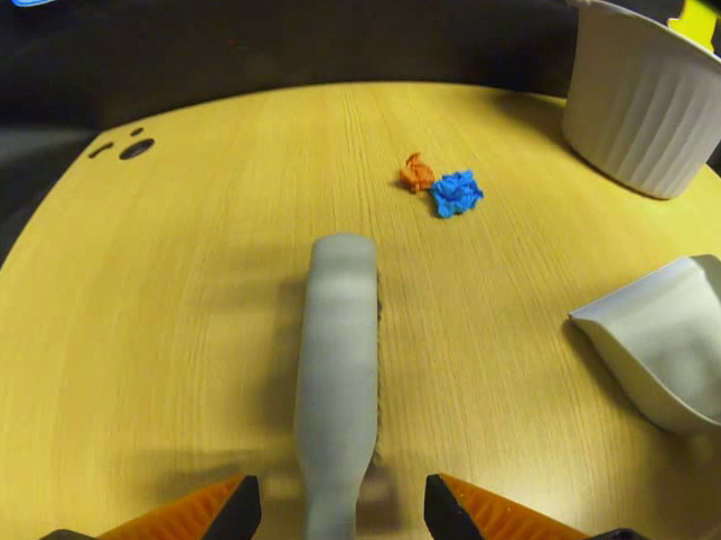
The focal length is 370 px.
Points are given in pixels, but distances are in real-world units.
Query: How far is pixel (189, 481) from pixel (255, 356)?
Result: 0.096 m
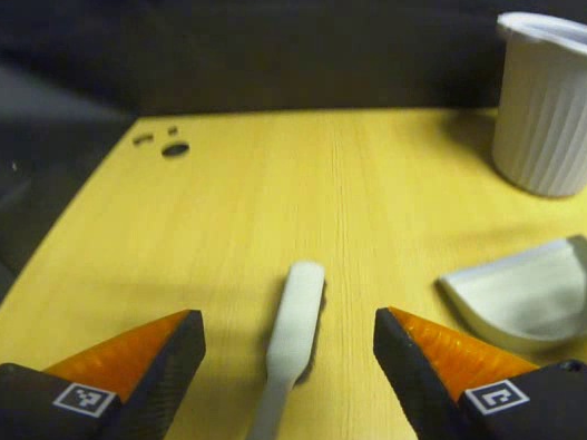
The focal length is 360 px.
Query: How far is pixel (251, 264) from pixel (277, 134)?
Result: 0.341 m
